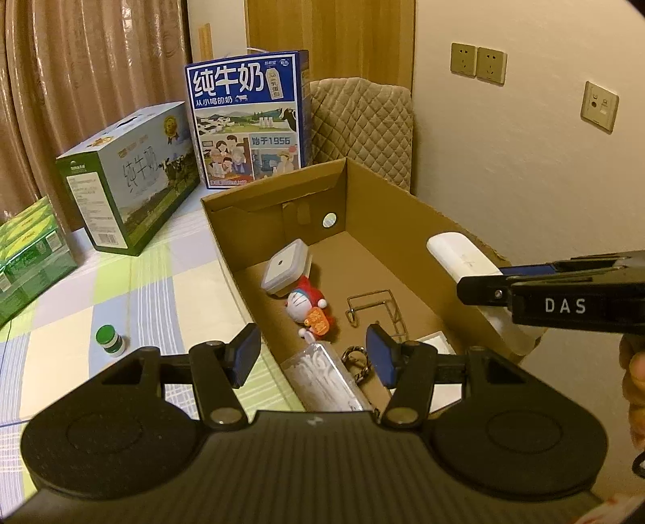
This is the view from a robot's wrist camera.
Q1. Judge whether the surface at 374,86 lies more than 10 inches away from the camera. Write 1 for yes and 0 for no.
A1. 1

Q2. How far is the surface at 356,312 located from the surface at 374,86 in inches?
A2. 23.8

Q3. For the surface at 159,74 and the surface at 356,312, how much farther from the camera is the first in inches?
A3. 27.7

Q4. How far would I have to move to get from the surface at 493,164 to the surface at 241,455 in a straight line in inches?
A4. 33.1

